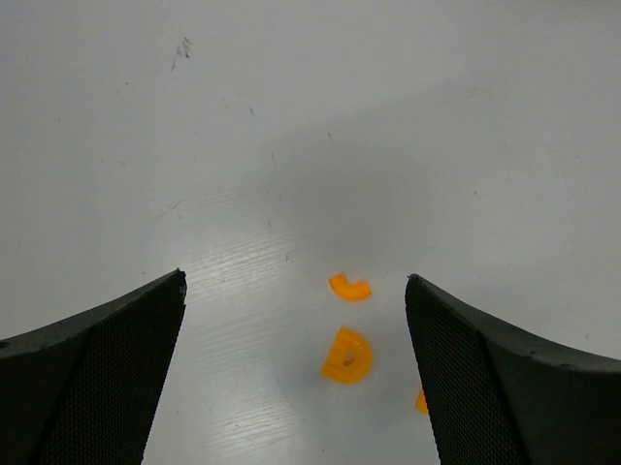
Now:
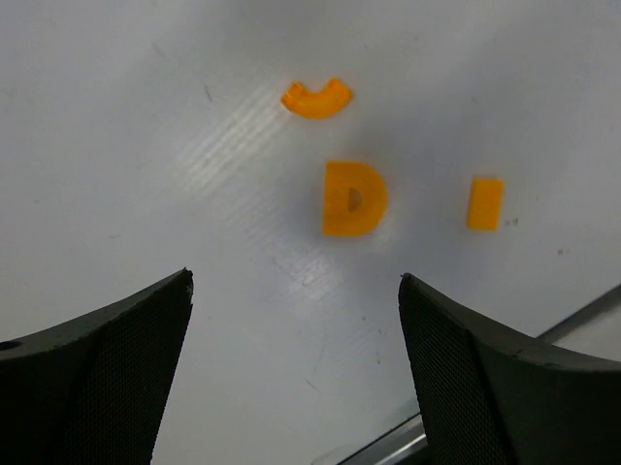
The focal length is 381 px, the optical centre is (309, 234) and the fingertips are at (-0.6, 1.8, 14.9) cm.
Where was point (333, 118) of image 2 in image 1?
[354, 303]
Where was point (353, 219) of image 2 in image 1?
[344, 371]
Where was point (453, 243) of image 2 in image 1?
[403, 416]
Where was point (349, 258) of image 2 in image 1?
[332, 397]
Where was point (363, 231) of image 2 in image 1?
[348, 381]
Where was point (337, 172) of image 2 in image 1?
[345, 336]
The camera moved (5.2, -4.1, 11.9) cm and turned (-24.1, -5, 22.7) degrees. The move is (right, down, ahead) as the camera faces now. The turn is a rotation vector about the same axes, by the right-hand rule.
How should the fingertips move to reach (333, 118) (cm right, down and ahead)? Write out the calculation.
Same point in image 1: (354, 303)
Lens distortion: small
Corrected for the turn = (354, 303) rotated by (24.1, 5, -22.7) degrees = (381, 113)
Shift in x = 381 − 333 = 48 px
Pixels from centre = 381 − 309 = 72 px
Depth = (focal length × move right − pixels from centre × move ahead) ÷ shift = (381 × 5.2 − 72 × 11.9) ÷ 48 = (1981.2 − 856.8) ÷ 48 = 1124.4 ÷ 48 = 23.4 cm
Right of the camera = (x − centre x) × depth ÷ focal length = (333 − 309) × 23.4 ÷ 381 = 1.5 cm
Down from the camera = (y − centre y) × depth ÷ focal length = (118 − 234) × 23.4 ÷ 381 = -7.1 cm
Offset = (right, down, depth) − fingertips = (1.5, -7.1, 23.4) − (-0.6, 1.8, 14.9) = (2.1, -8.9, 8.5) cm
Would the fingertips close on that exact spot? no
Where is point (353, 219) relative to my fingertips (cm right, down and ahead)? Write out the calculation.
Same point in image 1: (344, 371)
Lens distortion: small
Corrected for the turn = (344, 371) rotated by (24.1, 5, -22.7) degrees = (393, 180)
Shift in x = 393 − 353 = 40 px
Pixels from centre = 393 − 309 = 84 px
Depth = (focal length × move right − pixels from centre × move ahead) ÷ shift = (381 × 5.2 − 84 × 11.9) ÷ 40 = (1981.2 − 999.6) ÷ 40 = 981.6 ÷ 40 = 24.5 cm
Right of the camera = (x − centre x) × depth ÷ focal length = (353 − 309) × 24.5 ÷ 381 = 2.8 cm
Down from the camera = (y − centre y) × depth ÷ focal length = (219 − 234) × 24.5 ÷ 381 = -1.0 cm
Offset = (right, down, depth) − fingertips = (2.8, -1.0, 24.5) − (-0.6, 1.8, 14.9) = (3.4, -2.8, 9.6) cm
Would the fingertips close on that exact spot? no
